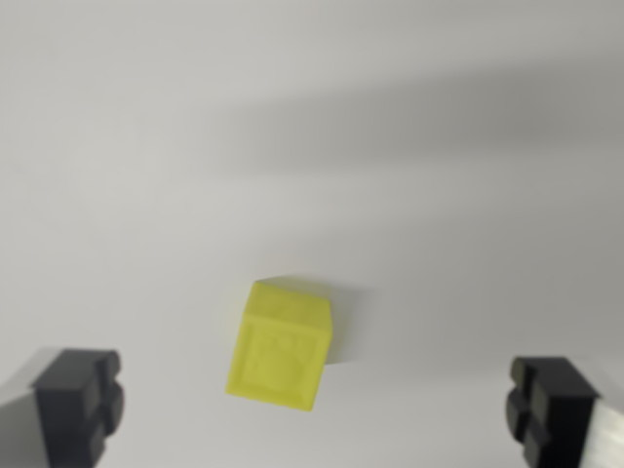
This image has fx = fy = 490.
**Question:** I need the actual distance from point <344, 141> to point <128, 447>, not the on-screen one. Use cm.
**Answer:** Approx. 27.1cm

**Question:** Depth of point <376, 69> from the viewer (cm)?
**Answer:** Approx. 30.2cm

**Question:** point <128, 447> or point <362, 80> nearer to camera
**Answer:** Point <362, 80>

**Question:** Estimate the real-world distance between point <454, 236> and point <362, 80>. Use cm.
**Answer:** Approx. 11.8cm

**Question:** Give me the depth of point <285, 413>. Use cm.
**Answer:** Approx. 36.0cm

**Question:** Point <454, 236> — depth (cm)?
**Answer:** Approx. 32.9cm

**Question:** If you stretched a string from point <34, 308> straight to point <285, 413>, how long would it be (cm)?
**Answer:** Approx. 18.8cm

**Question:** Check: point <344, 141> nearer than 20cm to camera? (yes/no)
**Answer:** No

